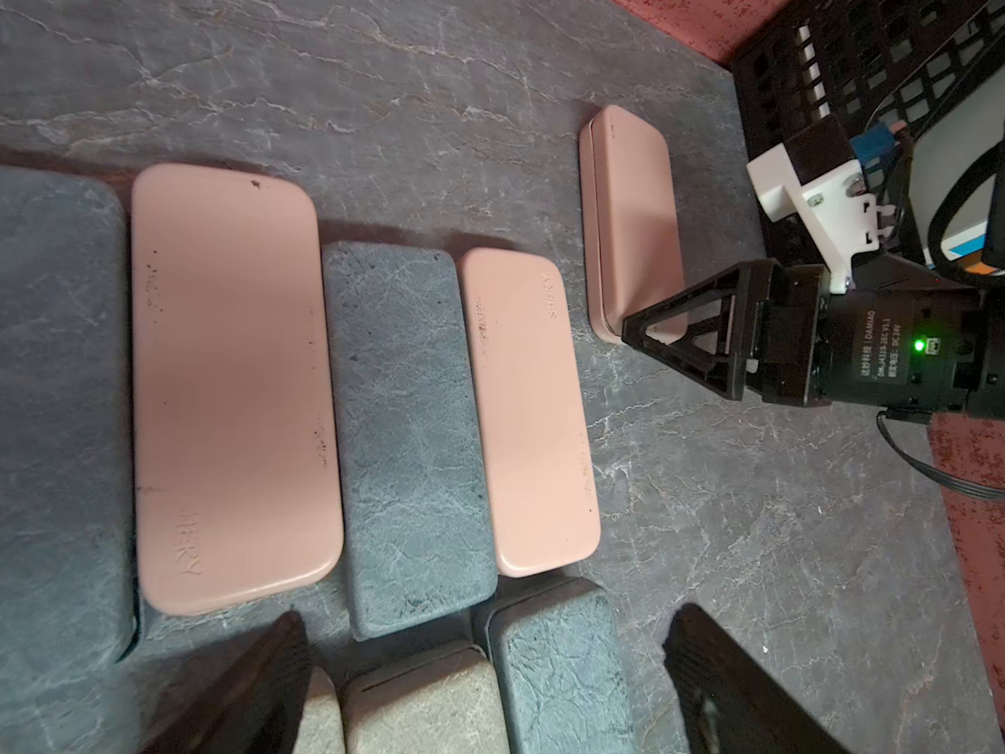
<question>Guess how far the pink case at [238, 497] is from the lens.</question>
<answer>The depth of the pink case at [238, 497] is 16.6 centimeters.</answer>
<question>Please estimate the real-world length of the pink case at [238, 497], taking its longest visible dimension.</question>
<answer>At full length, the pink case at [238, 497] measures close to 16.2 centimeters.</answer>
